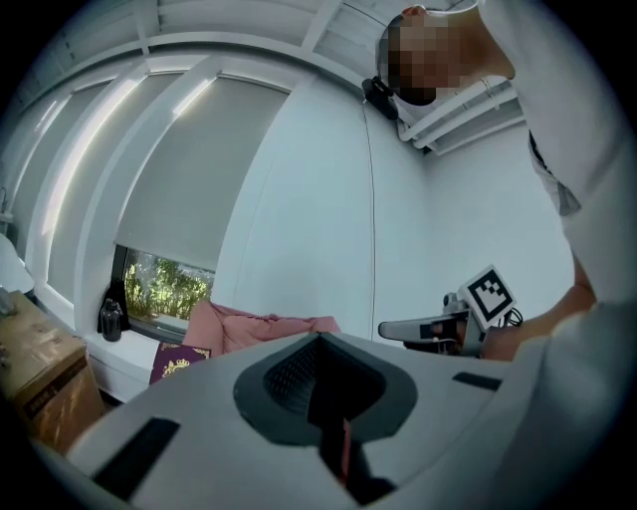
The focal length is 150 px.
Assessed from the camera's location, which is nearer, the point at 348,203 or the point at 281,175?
the point at 281,175

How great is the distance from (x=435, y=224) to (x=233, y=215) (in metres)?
1.628

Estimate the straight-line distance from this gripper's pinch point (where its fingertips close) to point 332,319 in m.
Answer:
0.676

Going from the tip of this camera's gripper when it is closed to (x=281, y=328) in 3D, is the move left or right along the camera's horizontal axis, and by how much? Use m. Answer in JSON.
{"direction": "left", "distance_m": 0.160}

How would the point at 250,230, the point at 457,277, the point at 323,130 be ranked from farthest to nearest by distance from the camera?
the point at 457,277
the point at 323,130
the point at 250,230

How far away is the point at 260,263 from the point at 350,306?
1.744 feet

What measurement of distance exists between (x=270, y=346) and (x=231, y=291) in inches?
23.54

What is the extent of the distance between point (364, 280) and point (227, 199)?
92.5 centimetres

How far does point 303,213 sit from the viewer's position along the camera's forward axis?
739 mm

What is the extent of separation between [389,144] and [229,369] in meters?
1.651

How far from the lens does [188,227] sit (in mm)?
661

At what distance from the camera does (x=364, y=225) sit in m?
0.888

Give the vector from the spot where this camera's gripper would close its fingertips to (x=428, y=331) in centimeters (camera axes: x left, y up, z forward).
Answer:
(-13.8, -4.7, 5.0)

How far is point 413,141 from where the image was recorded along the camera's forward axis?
1184 mm

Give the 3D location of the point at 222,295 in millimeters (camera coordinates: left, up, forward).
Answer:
(396, -167, 553)

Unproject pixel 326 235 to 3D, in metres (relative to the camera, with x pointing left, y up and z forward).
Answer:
(-0.048, 0.104, 0.781)

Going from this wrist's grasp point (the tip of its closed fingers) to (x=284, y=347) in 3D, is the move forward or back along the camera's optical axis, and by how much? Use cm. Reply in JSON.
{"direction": "back", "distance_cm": 2.4}

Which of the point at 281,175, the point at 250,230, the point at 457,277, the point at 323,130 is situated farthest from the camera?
the point at 457,277

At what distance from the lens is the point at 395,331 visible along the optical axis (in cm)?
19.0

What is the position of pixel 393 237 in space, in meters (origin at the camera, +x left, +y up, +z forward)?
(-0.533, 0.125, 0.988)

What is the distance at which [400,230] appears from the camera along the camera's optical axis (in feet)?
3.373

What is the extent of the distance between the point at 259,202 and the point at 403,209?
104.3 centimetres

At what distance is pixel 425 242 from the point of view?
1.172 meters

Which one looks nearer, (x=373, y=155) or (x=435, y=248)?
(x=373, y=155)

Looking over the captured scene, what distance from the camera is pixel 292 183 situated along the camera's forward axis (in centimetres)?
72.8

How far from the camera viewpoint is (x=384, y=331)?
0.666 ft
